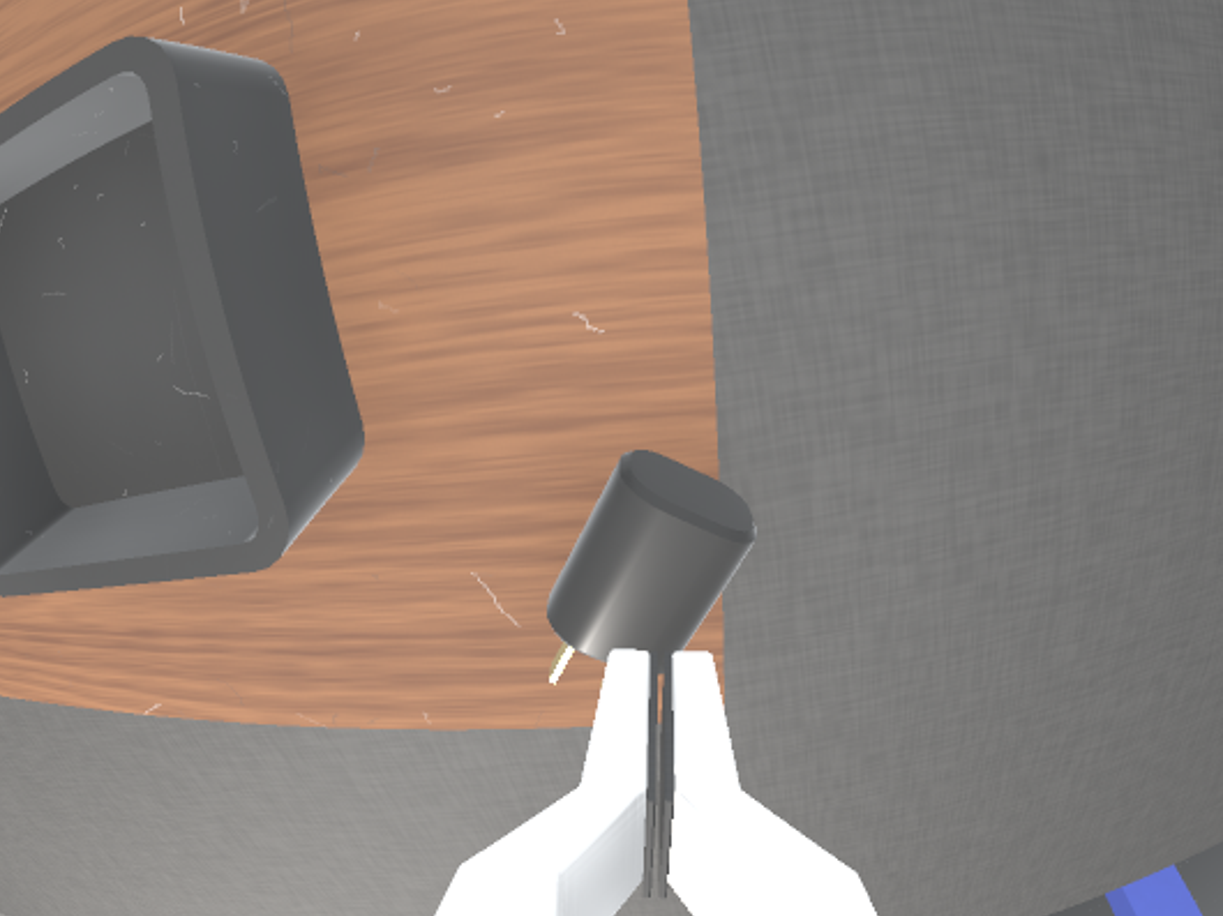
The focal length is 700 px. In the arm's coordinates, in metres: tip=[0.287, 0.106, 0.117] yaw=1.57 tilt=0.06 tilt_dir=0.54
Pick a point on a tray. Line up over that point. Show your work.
Tray: pixel (102, 338)
Going straight down, the gripper lands at: (656, 633)
Gap right in the picture ~ -0.130 m
Gap up in the picture ~ 0.059 m
Picture right, in the arm's axes = (cos(yaw), sin(yaw)) = (cos(1.57), sin(1.57)) = (0.001, 1.000)
Picture up, in the arm's axes = (-sin(yaw), cos(yaw)) = (-1.000, 0.001)
Move = gap right * picture right + gap up * picture up = -0.130 * (0.001, 1.000) + 0.059 * (-1.000, 0.001) = (-0.059, -0.130) m
New position = tip + move = (0.287, 0.106) + (-0.059, -0.130) = (0.228, -0.024) m
Length of the move = sqrt((-0.059)**2 + (-0.130)**2) = 0.143 m
Lined up before the move (within 0.02 m)? 0.143 >= 0.02, so no
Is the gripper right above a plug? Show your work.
Plug: pixel (649, 561)
Going straight down, the gripper lands at: (656, 633)
Gap right in the picture ~ -0.002 m
Gap up in the picture ~ 0.017 m
Picture right, in the arm's axes = (cos(yaw), sin(yaw)) = (cos(1.57), sin(1.57)) = (0.001, 1.000)
Picture up, in the arm's axes = (-sin(yaw), cos(yaw)) = (-1.000, 0.001)
Move = gap right * picture right + gap up * picture up = -0.002 * (0.001, 1.000) + 0.017 * (-1.000, 0.001) = (-0.017, -0.002) m
New position = tip + move = (0.287, 0.106) + (-0.017, -0.002) = (0.270, 0.104) m
Length of the move = sqrt((-0.017)**2 + (-0.002)**2) = 0.017 m
Lined up (within 0.02 m)? 0.017 < 0.02, so yes
